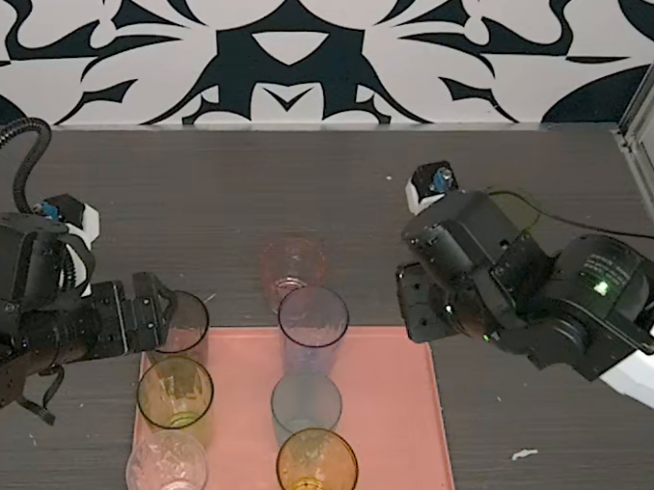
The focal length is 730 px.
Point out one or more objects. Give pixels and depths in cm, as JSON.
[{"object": "teal glass", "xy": [299, 399], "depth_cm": 85.0}, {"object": "tall clear glass", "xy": [168, 481], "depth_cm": 85.0}, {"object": "tall yellow glass", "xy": [312, 479], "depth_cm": 85.4}, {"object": "tall green glass", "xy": [174, 393], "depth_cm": 87.2}, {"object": "short pink glass", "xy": [290, 270], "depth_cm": 103.7}, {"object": "tall blue glass", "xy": [311, 350], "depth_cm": 86.2}]
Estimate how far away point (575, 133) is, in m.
1.25
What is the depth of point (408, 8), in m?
1.12
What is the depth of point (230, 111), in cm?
126.9
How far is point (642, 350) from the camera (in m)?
0.44
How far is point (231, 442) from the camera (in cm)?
91.2
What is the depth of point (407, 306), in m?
0.62
